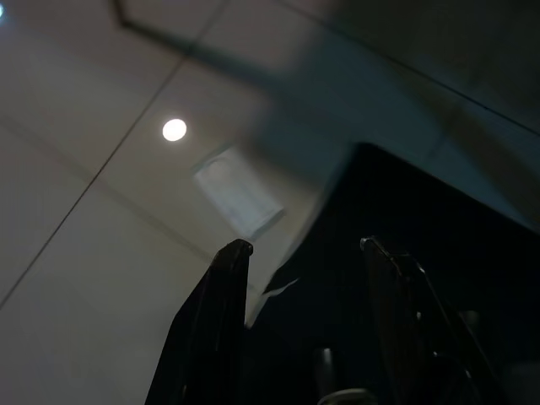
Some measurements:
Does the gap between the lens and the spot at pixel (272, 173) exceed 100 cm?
no

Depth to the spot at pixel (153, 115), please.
The depth is 65.9 cm.

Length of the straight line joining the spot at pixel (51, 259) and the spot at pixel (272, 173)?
It comes to 41.7 cm.

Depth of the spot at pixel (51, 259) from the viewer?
Around 59.9 cm.

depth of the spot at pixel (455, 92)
It's 71.3 cm away.

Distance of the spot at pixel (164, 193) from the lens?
Somewhere near 61.7 cm.

